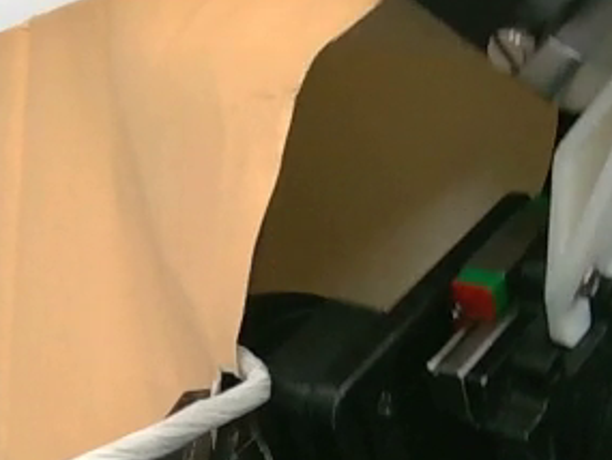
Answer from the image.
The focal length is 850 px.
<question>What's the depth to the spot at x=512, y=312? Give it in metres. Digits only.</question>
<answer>0.131</answer>
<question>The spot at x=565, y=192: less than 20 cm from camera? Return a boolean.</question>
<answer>True</answer>
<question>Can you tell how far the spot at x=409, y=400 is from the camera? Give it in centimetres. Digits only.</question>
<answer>12.6</answer>
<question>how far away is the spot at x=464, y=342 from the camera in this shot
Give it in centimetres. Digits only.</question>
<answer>12.9</answer>
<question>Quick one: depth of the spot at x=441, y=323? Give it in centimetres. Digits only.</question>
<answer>13.1</answer>
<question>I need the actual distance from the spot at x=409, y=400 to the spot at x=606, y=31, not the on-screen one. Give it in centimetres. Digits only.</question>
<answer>5.7</answer>
